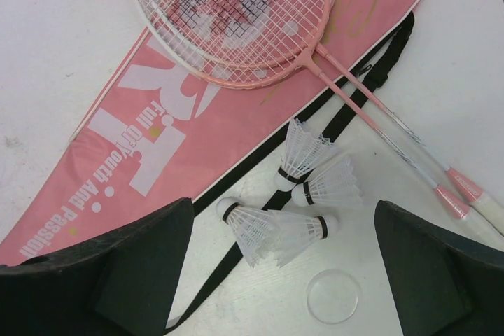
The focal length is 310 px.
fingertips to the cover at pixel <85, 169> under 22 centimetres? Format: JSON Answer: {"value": false}
